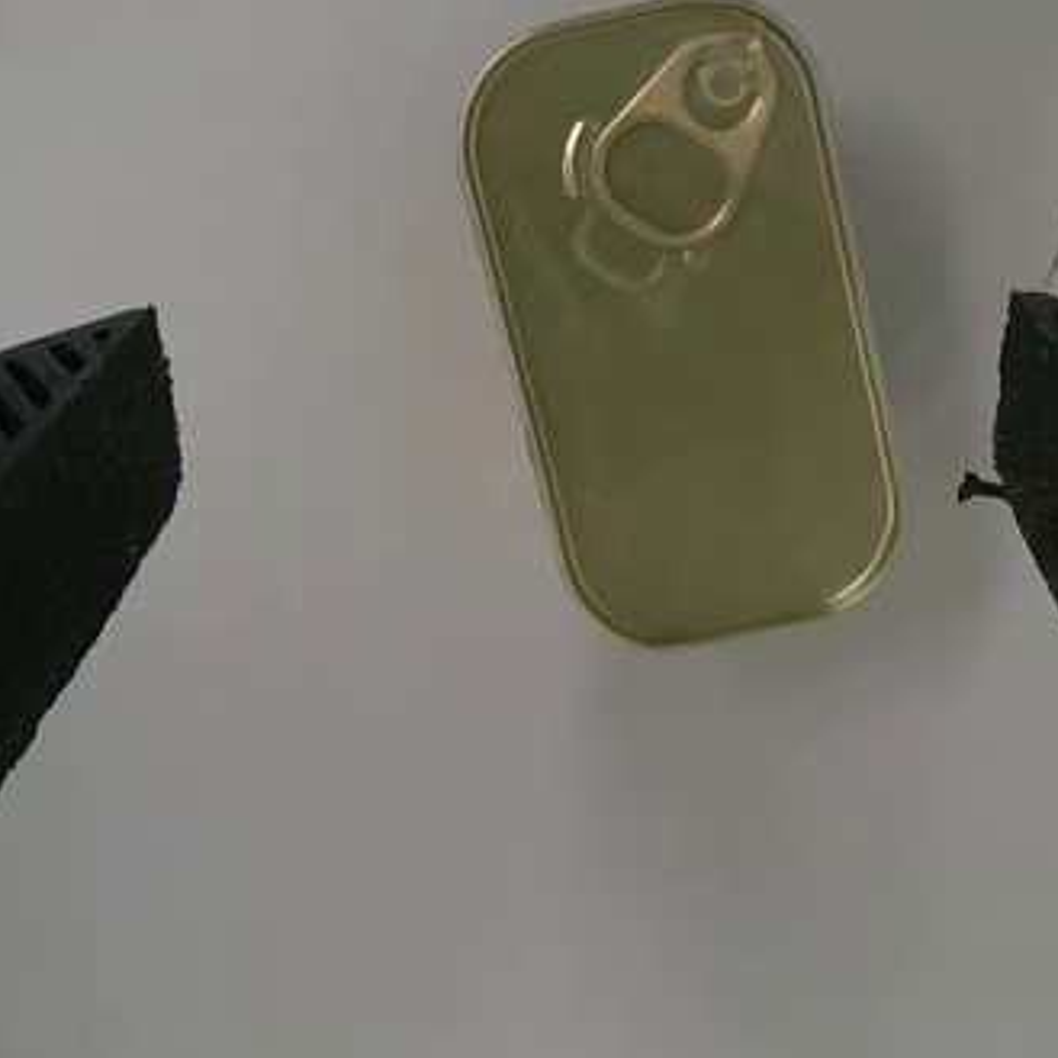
Any idea how wide the can is?
Roughly 5.5 centimeters.

Report the longest visible dimension of the can.
Roughly 10.1 centimeters.

